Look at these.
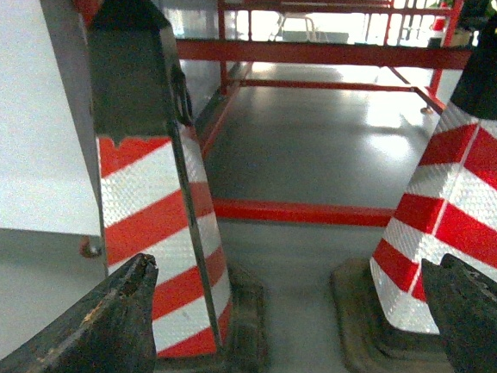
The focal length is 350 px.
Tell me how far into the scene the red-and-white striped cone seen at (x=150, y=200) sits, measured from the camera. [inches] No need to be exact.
about 19 in
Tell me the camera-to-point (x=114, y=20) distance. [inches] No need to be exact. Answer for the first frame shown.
about 16 in
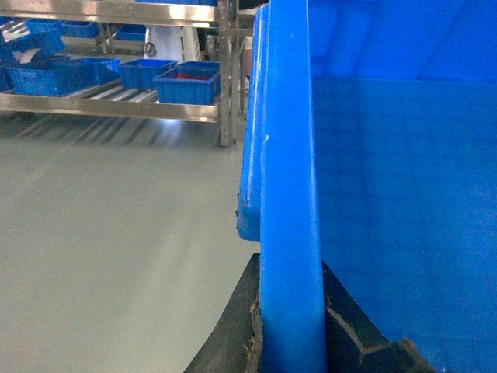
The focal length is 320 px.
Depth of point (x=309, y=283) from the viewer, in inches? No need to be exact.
about 3 in
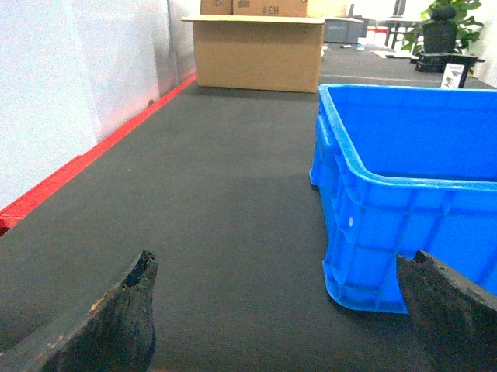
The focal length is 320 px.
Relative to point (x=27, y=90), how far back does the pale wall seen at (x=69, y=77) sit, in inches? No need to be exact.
about 4 in
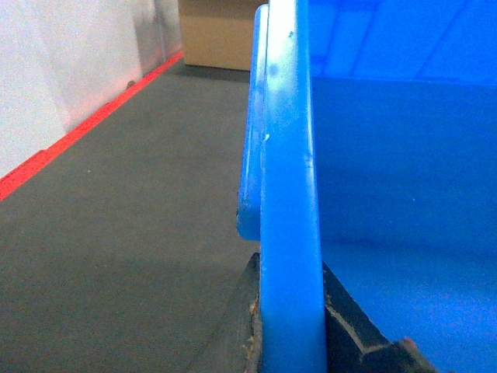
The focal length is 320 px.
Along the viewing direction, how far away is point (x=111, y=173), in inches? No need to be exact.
about 23 in
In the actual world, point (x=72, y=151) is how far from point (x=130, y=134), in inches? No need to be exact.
about 5 in
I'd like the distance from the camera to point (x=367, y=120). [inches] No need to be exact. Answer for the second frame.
about 11 in
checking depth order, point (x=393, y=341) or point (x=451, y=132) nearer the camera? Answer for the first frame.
point (x=451, y=132)
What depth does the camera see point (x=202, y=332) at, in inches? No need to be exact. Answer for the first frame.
about 23 in
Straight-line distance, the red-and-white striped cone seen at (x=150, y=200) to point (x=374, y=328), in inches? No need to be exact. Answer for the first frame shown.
about 21 in
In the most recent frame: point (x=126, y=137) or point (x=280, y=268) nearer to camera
point (x=280, y=268)
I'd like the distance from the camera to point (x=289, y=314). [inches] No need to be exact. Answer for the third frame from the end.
about 3 in
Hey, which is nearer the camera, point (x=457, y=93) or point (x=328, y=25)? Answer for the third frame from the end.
point (x=328, y=25)
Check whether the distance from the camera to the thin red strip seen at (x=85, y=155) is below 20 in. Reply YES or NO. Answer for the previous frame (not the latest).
NO
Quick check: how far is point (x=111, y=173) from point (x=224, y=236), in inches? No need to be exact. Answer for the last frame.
about 11 in
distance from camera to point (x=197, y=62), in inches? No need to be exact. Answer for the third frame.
about 44 in
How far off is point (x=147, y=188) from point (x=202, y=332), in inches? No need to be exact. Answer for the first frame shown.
about 11 in
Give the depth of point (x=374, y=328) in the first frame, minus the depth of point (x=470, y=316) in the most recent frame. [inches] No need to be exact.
18 in
